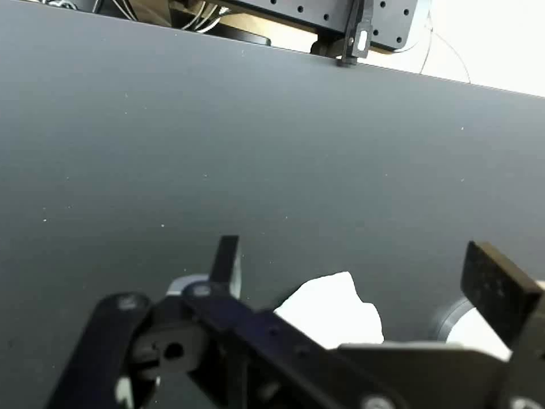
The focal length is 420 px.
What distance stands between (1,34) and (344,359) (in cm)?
46.3

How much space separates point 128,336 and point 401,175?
0.477 meters

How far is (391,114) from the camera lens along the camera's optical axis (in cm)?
50.5

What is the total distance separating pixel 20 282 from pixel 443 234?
518 mm

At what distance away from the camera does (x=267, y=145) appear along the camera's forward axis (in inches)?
18.90

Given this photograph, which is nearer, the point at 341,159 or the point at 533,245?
the point at 341,159

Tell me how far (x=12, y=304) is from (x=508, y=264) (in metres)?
0.497

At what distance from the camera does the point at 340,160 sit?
0.503 meters

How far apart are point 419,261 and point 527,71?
1.456m

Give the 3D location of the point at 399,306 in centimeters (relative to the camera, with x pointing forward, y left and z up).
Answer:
(57.1, -17.5, -14.0)

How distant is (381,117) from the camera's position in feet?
1.650

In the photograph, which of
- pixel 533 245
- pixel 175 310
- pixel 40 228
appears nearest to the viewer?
pixel 175 310

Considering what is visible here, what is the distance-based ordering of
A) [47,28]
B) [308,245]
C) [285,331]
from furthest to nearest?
[308,245]
[47,28]
[285,331]

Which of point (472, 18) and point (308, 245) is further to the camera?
point (472, 18)

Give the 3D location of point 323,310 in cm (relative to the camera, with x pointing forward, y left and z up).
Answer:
(53.6, -6.5, -13.7)

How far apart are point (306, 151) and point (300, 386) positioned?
428 mm

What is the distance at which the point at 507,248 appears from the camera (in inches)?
23.19

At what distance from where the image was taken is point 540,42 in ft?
5.281

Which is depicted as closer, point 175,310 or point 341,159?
point 175,310

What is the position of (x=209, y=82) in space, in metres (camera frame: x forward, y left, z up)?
(0.451, 0.068, 0.132)

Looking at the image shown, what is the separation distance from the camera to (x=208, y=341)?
11.5 cm

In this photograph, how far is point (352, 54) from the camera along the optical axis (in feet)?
1.520

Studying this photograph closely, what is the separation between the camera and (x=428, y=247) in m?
0.559
